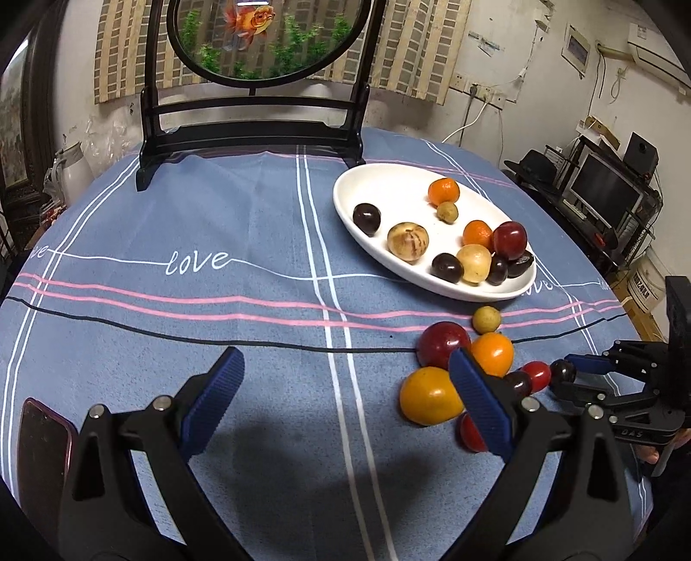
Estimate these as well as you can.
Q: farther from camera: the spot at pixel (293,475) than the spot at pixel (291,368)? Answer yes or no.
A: No
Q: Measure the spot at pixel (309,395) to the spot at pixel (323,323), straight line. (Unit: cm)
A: Roughly 5.4 centimeters
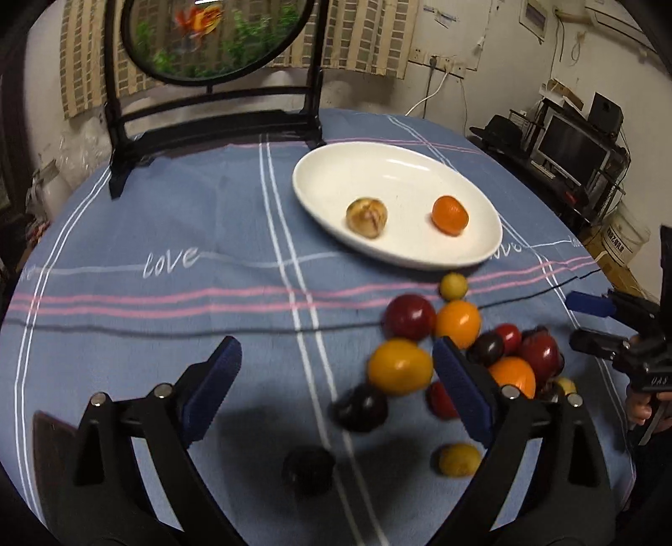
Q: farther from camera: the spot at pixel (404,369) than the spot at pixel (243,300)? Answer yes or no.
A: No
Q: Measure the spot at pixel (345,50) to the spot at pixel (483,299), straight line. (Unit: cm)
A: Roughly 96.8 centimeters
